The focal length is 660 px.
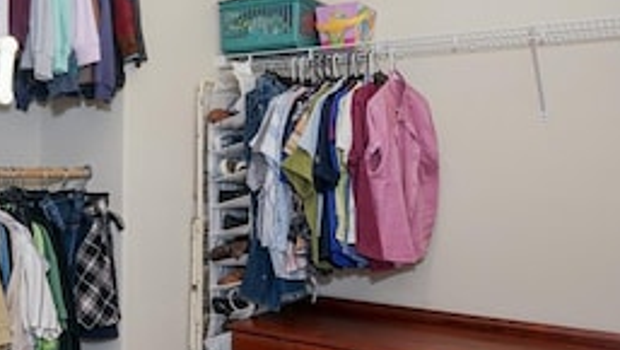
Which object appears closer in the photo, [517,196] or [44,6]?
[44,6]

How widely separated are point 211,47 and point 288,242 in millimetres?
899

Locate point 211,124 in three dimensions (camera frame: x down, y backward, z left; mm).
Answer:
(-209, -2642, 413)

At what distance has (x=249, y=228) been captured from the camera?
8.98 feet

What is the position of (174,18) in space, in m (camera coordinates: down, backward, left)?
(-0.61, -2.51, 0.54)

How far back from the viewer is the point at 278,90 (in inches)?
102

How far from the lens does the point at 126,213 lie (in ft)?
7.53

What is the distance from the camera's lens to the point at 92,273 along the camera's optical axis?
7.07 feet

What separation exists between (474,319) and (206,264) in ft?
3.49

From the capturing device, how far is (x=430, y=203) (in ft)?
8.58

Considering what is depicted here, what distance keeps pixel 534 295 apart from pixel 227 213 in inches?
48.4

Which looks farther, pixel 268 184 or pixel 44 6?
pixel 268 184

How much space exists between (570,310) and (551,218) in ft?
1.09

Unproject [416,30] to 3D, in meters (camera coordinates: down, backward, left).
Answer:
(-0.60, -2.71, -0.42)

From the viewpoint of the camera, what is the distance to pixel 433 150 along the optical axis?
2.61m

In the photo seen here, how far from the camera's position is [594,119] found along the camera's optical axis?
7.97 feet

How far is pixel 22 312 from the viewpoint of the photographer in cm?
186

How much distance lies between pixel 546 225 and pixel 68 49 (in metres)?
1.79

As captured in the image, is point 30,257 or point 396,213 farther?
point 396,213

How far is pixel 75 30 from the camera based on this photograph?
77.9 inches

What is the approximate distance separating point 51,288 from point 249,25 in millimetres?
1297
